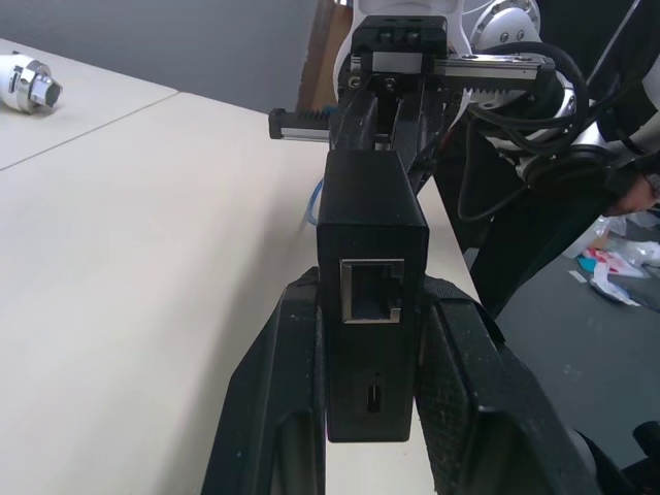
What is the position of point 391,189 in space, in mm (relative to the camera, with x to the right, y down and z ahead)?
(13, -13, 87)

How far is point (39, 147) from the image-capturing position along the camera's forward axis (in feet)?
1.17

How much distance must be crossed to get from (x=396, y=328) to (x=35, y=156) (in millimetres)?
386

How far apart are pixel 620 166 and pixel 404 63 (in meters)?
0.27

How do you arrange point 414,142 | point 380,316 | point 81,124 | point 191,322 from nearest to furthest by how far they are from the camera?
point 380,316 → point 414,142 → point 191,322 → point 81,124

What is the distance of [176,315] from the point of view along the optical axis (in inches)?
8.99

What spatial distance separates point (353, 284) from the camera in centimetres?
7.6

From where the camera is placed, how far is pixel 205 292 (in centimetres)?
24.9

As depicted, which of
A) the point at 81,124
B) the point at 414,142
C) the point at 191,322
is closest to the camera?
the point at 414,142

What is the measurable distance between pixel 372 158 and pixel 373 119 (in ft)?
0.17

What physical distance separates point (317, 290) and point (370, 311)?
1.2 cm

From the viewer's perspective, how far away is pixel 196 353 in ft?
0.69

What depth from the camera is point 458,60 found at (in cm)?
16.2

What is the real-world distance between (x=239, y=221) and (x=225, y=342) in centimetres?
12.8

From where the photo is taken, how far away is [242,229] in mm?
316

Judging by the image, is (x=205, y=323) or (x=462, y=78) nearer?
(x=462, y=78)

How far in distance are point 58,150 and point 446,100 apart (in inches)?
13.74

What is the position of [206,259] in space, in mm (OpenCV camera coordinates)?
(-81, 7, 275)

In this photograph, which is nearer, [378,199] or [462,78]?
[378,199]

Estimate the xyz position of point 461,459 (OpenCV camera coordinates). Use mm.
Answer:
(20, 32, 63)

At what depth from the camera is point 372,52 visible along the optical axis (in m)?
0.17

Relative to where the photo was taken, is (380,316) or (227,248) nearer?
(380,316)

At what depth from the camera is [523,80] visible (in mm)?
162
